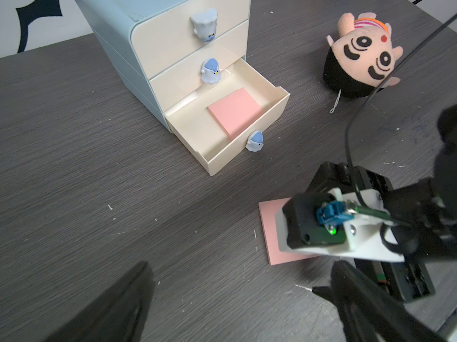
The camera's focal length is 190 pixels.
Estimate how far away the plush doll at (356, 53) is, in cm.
29.9
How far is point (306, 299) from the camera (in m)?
0.23
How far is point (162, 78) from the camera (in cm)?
22.7
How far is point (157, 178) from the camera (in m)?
0.29
